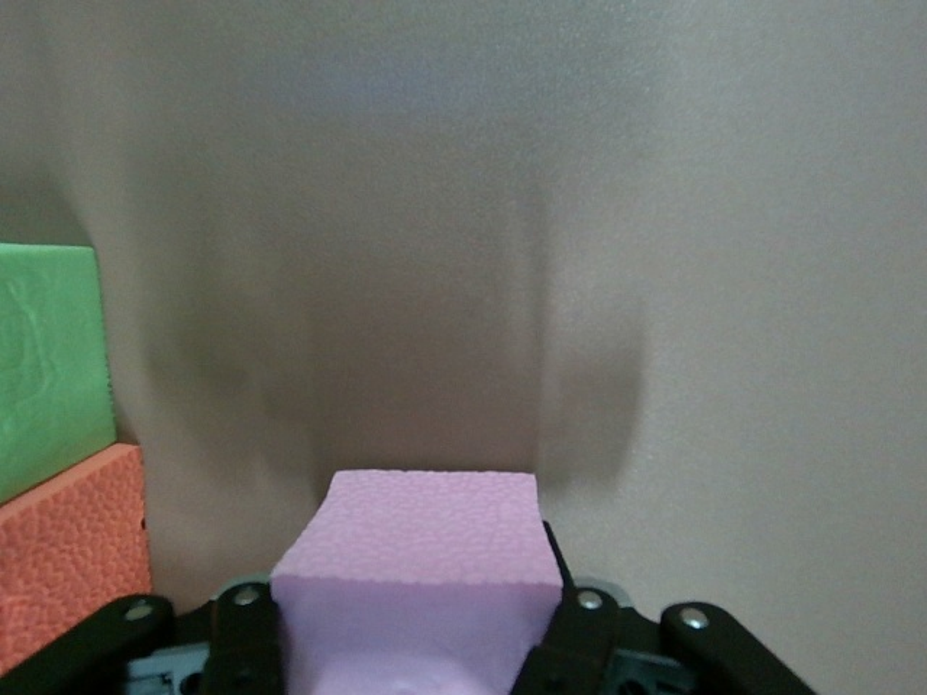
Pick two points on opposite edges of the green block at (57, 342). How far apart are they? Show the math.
Physical size ≈ 6.0 cm
Opposite edges: (57, 246), (57, 472)
Apparent size = 472 − 246 = 226 px
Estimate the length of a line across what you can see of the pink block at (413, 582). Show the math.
Physical size ≈ 5.5 cm
Opposite edges: (273, 582), (559, 582)
Apparent size = 559 − 273 = 286 px
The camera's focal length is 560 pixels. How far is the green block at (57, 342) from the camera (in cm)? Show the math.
Distance from the camera = focal length × physical size ÷ apparent size = 560 × 6.0 ÷ 226 = 14.9 cm
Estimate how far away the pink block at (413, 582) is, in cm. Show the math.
Distance from the camera = focal length × physical size ÷ apparent size = 560 × 5.5 ÷ 286 = 10.8 cm
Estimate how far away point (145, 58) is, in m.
0.148
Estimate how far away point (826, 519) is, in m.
0.163
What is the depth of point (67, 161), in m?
0.155
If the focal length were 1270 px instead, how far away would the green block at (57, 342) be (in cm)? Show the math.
Distance from the camera = focal length × physical size ÷ apparent size = 1270 × 6.0 ÷ 226 = 33.7 cm
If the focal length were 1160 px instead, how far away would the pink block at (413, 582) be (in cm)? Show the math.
Distance from the camera = focal length × physical size ÷ apparent size = 1160 × 5.5 ÷ 286 = 22.3 cm
